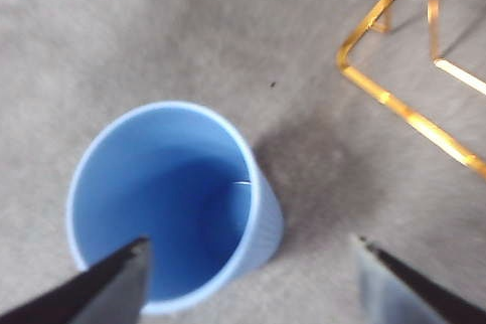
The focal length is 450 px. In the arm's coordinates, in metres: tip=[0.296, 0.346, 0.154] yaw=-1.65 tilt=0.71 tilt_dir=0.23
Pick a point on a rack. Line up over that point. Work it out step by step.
Rack: pixel (452, 71)
Going straight down, the gripper lands at: (316, 273)
Offset right in the image ≈ 0.082 m
Offset up in the image ≈ 0.114 m
Image right, in the arm's axes = (cos(yaw), sin(yaw)) = (cos(-1.65), sin(-1.65)) = (-0.079, -0.997)
Image up, in the arm's axes = (-sin(yaw), cos(yaw)) = (0.997, -0.079)
Move = offset right × image right + offset up × image up = 0.082 × (-0.079, -0.997) + 0.114 × (0.997, -0.079) = (0.107, -0.091) m
Goal = tip + move = (0.296, 0.346) + (0.107, -0.091) = (0.403, 0.255) m
Length of the move = √(0.107² + (-0.091)²) = 0.140 m
Lined up to begin with (within 0.02 m)? 0.140 ≥ 0.02, so no
